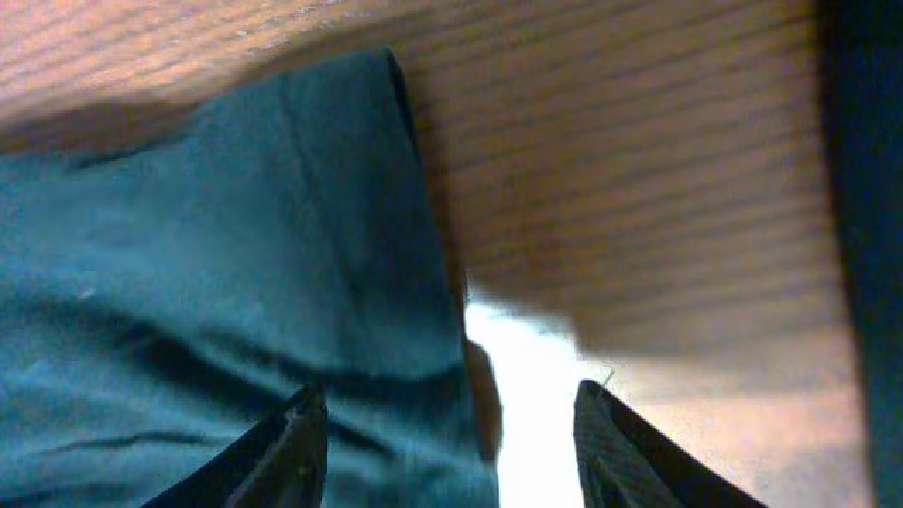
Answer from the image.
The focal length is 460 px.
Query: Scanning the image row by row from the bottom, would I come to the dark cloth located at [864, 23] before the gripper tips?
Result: no
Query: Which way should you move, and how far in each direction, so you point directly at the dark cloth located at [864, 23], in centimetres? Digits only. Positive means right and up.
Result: (7.5, 7.5)
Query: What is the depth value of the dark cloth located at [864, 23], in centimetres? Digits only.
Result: 8.2
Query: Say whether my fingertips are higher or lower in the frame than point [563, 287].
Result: lower
